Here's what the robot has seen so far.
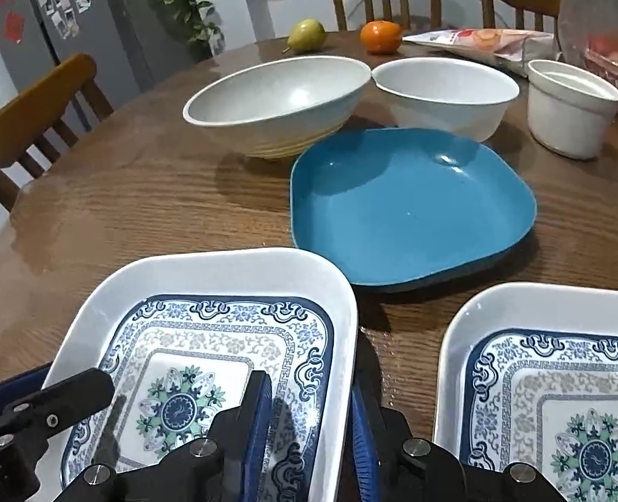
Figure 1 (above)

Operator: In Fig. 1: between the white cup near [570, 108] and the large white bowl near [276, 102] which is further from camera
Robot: the large white bowl
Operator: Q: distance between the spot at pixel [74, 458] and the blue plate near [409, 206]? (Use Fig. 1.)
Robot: 22.4 cm
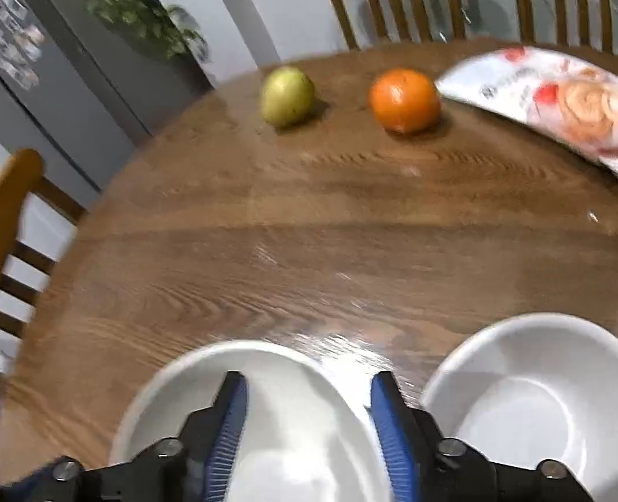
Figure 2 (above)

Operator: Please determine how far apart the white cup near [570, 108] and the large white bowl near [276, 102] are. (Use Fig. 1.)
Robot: 24.2 cm
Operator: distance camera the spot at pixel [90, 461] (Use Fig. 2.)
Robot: 20.7 cm
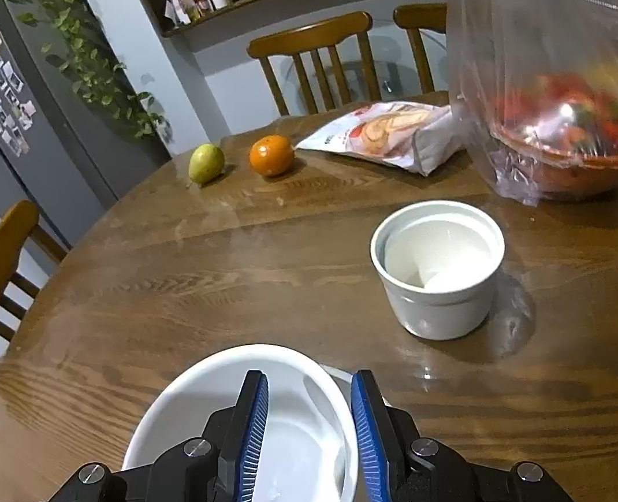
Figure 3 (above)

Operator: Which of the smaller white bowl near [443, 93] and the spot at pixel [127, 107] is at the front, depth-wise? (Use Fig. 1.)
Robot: the smaller white bowl near [443, 93]
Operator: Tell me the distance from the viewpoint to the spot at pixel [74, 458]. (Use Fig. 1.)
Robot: 11.9 cm
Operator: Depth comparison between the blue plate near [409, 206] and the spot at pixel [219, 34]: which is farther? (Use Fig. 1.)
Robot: the spot at pixel [219, 34]
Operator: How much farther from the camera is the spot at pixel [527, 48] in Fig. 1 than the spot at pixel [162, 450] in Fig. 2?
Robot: 25.3 cm
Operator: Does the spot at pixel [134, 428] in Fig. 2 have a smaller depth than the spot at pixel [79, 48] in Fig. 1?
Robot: yes
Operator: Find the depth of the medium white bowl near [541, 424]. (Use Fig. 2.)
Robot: 13.2 cm
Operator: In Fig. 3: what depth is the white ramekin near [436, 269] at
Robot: 25.0 cm
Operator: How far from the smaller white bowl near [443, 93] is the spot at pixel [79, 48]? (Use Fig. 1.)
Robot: 138.3 cm
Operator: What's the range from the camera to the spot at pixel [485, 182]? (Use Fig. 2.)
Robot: 23.9 cm
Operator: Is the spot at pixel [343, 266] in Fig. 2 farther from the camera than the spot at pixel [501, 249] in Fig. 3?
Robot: yes
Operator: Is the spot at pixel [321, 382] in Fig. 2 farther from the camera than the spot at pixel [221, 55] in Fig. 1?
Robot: no
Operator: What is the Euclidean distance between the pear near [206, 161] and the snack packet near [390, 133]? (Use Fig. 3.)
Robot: 28.7 cm
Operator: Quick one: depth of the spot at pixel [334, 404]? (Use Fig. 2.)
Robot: 14.1 cm
